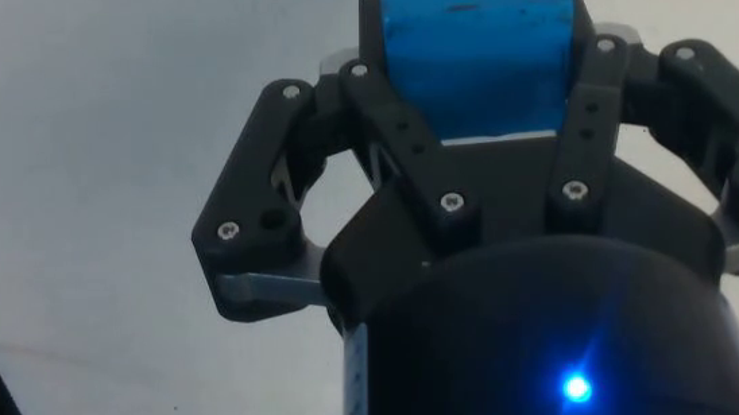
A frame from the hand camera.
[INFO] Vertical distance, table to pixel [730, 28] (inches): 0
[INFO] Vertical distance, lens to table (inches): 13
